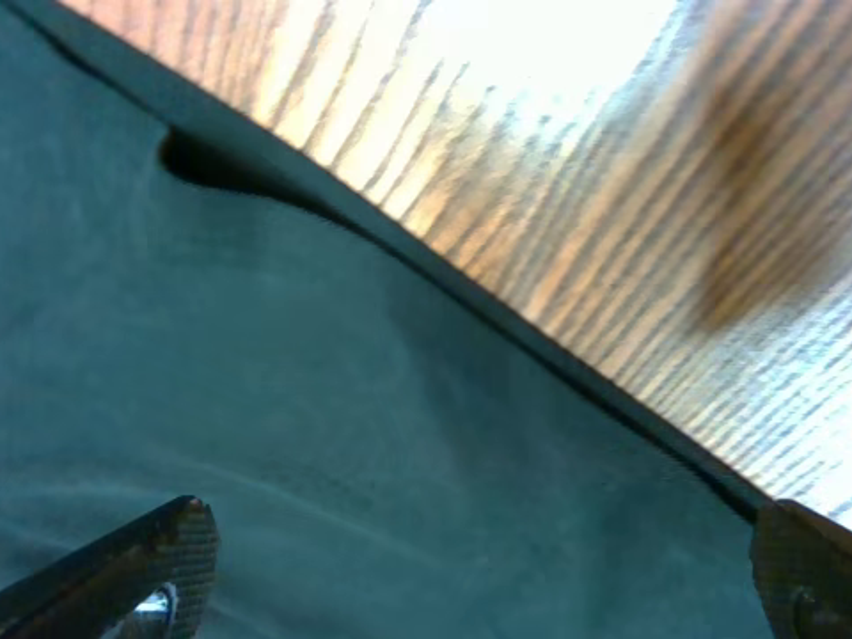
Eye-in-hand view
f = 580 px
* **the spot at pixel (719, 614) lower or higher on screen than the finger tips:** lower
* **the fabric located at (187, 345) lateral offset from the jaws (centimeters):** 9.3 to the left
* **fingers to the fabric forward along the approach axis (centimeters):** 8.7
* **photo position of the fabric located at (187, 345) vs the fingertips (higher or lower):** higher
